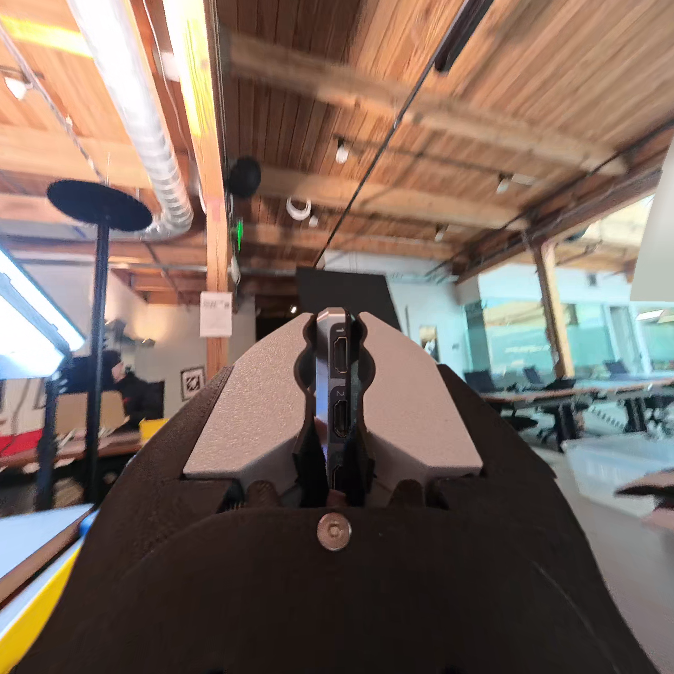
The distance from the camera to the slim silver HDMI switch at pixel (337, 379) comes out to 0.4 ft.
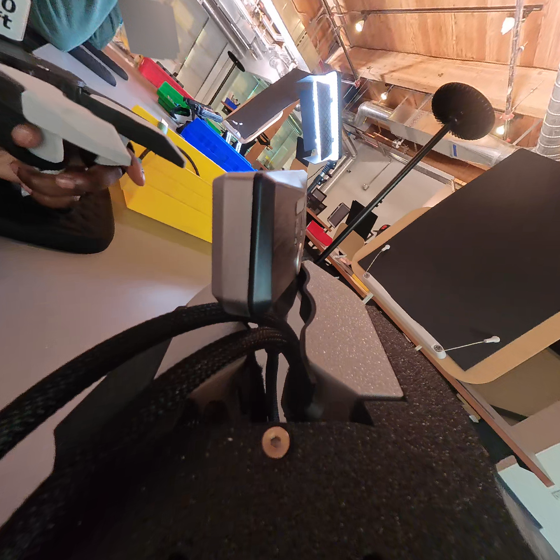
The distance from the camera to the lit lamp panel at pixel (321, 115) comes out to 2.7 ft.
